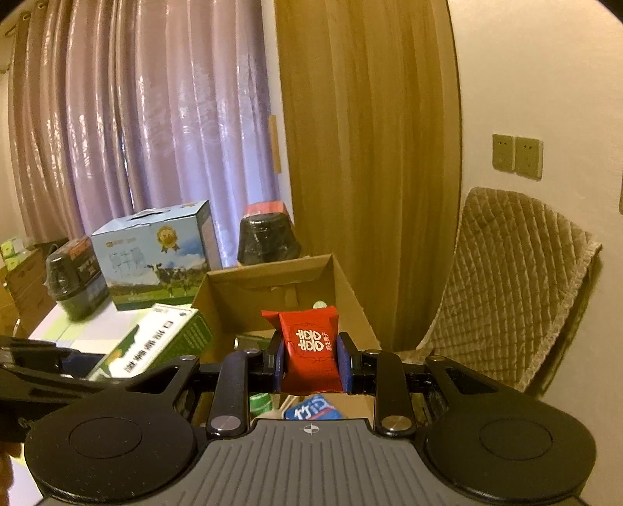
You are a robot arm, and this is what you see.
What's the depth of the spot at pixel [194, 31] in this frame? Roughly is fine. Roughly 1.06 meters from the viewpoint.
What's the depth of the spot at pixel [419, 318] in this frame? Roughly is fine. Roughly 0.97 meters from the viewpoint.
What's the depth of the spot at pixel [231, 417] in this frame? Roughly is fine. Roughly 0.06 meters from the viewpoint.
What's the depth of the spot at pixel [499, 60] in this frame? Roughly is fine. Roughly 0.46 meters from the viewpoint.
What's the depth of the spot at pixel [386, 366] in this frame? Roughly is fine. Roughly 0.09 meters from the viewpoint.
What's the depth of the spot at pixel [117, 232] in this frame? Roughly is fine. Roughly 0.52 meters from the viewpoint.
